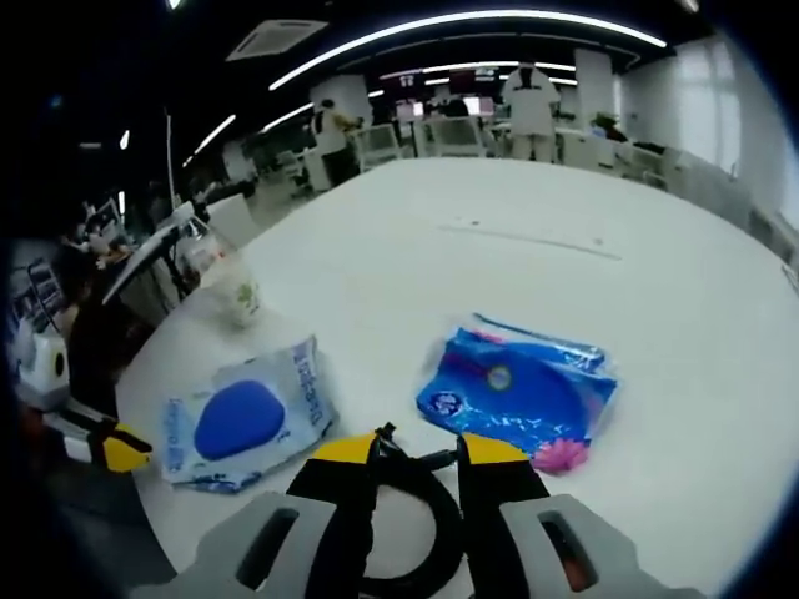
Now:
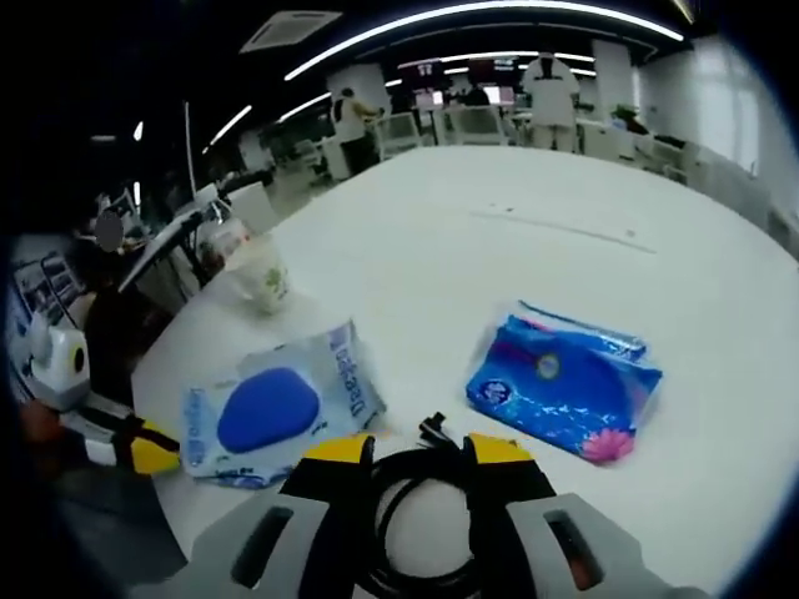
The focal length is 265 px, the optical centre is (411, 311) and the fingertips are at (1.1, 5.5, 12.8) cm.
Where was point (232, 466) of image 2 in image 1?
[208, 472]
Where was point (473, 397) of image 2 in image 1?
[424, 408]
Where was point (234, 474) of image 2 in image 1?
[209, 480]
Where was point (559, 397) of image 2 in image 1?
[511, 408]
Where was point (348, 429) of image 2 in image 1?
[308, 438]
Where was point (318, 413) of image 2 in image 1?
[283, 423]
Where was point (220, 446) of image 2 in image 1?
[196, 453]
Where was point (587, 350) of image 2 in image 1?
[539, 361]
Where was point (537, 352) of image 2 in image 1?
[487, 364]
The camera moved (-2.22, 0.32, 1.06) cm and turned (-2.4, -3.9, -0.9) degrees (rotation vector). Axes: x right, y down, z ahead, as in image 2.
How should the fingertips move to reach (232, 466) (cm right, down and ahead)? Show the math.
Same point in image 1: (208, 472)
Lens distortion: too large to triangulate
Depth ≈ 15.4 cm
Right of the camera ≈ -14.8 cm
Down from the camera ≈ 12.8 cm
From the fingertips = (right, down, depth) - fingertips = (-14.8, 12.8, 15.4) - (1.1, 5.5, 12.8) = (-15.9, 7.3, 2.6) cm
Is that point where the fingertips would close? no
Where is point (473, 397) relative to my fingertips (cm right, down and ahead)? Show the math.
Same point in image 1: (424, 408)
Lens distortion: too large to triangulate
Depth ≈ 17.3 cm
Right of the camera ≈ 4.3 cm
Down from the camera ≈ 6.0 cm
From the fingertips = (right, down, depth) - fingertips = (4.3, 6.0, 17.3) - (1.1, 5.5, 12.8) = (3.2, 0.5, 4.5) cm
Is that point where the fingertips would close? no
